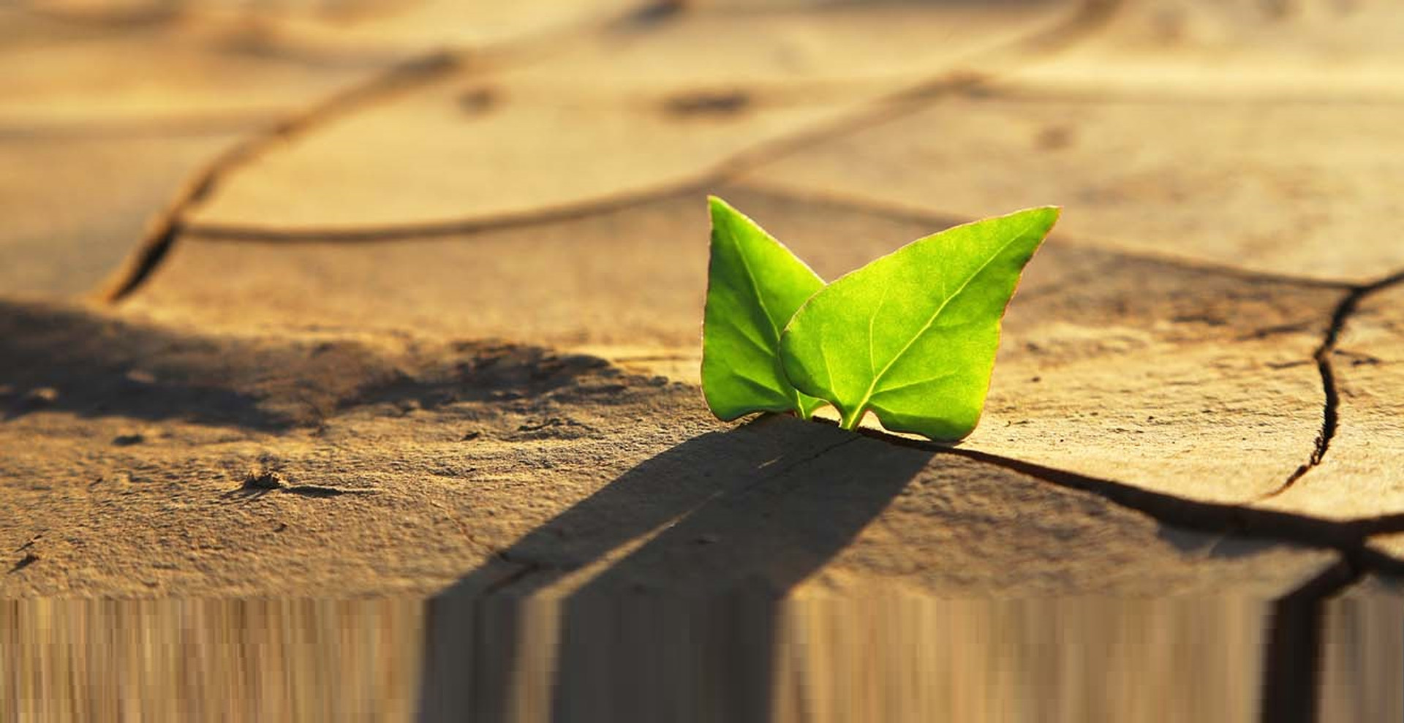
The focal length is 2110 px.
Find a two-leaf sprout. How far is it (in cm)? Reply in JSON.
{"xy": [862, 326], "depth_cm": 30.9}
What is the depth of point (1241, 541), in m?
0.290
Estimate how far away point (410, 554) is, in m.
0.302
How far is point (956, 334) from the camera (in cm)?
30.9
